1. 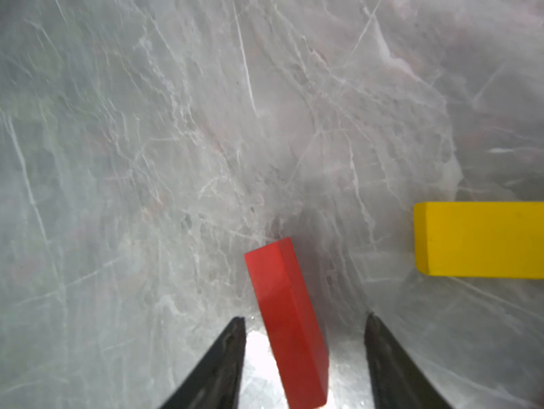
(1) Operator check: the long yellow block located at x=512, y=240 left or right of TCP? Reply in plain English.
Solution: That's right.
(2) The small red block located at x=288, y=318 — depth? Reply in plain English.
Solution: Depth: 8.9 centimeters.
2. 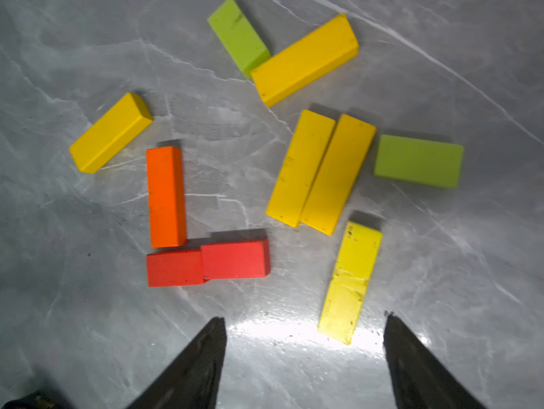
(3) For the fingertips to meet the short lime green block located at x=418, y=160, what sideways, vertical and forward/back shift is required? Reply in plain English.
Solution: Travel 9.3 centimeters right, 3.4 centimeters up and 11.0 centimeters forward.
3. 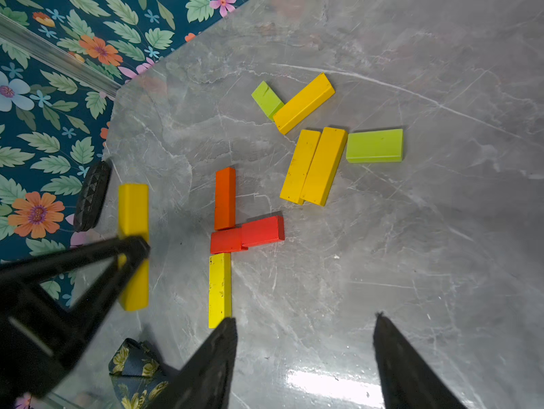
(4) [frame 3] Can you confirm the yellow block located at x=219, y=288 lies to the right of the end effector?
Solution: no
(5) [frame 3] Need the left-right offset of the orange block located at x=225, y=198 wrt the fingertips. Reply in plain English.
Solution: That's 10.9 centimeters left.
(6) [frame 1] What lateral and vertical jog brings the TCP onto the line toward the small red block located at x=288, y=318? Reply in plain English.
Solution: Move the gripper 0.4 centimeters left and 1.0 centimeters up.
